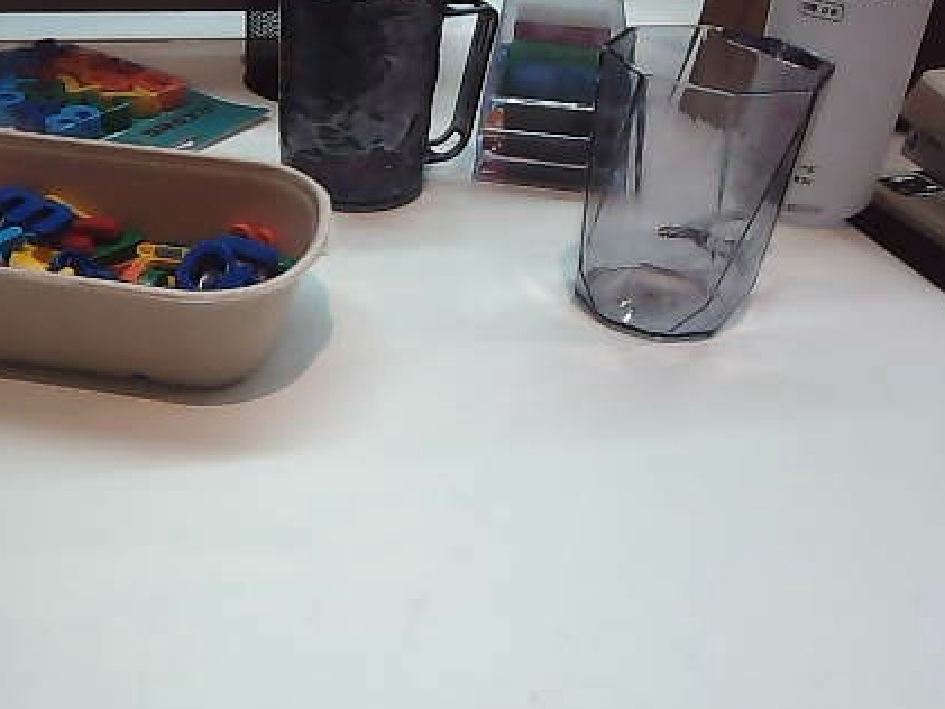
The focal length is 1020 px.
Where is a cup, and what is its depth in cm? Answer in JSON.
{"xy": [703, 106], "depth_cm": 34.8}
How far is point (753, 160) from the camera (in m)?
0.359
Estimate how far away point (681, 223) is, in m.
0.376
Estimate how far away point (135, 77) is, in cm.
58.7
